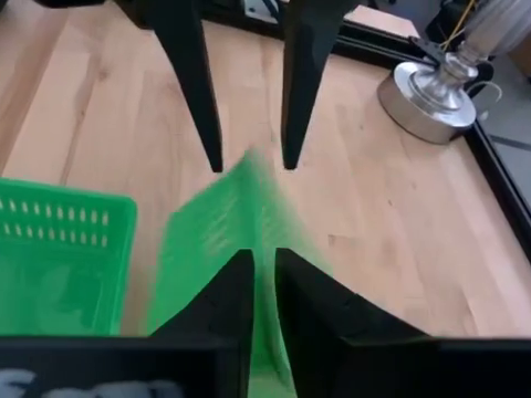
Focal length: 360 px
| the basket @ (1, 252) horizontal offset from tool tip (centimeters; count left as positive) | 16.4 |
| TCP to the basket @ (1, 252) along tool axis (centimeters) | 11.6 |
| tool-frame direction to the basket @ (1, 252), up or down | down |
